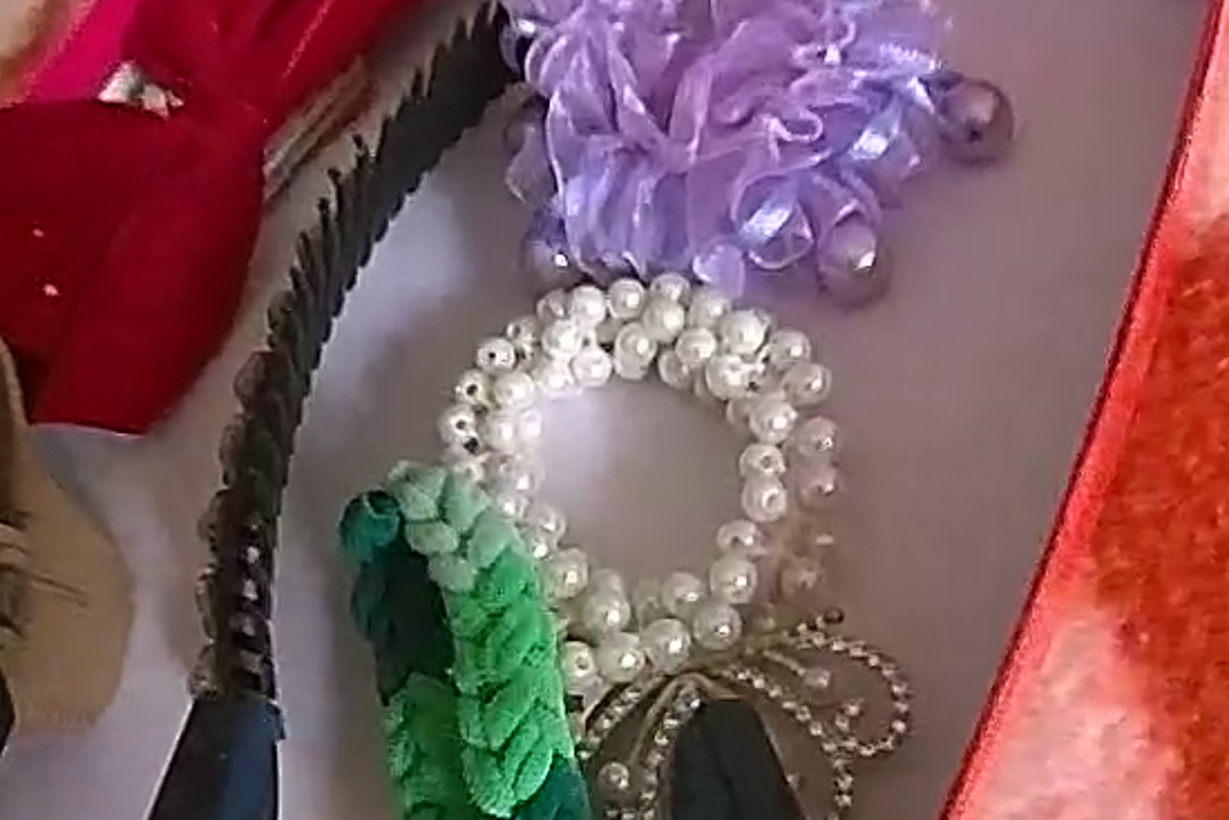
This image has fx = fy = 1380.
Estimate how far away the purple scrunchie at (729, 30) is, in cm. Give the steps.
True size ~ 6.1 cm
Edges: (521, 59), (941, 59)
Size in pixels = 941 - 521 = 420 px
Distance from the camera = focal length * true size / size in pixels = 1380 * 6.1 / 420 = 20.0 cm
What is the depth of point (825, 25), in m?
0.18
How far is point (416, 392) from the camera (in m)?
0.21
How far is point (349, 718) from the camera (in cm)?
18.9
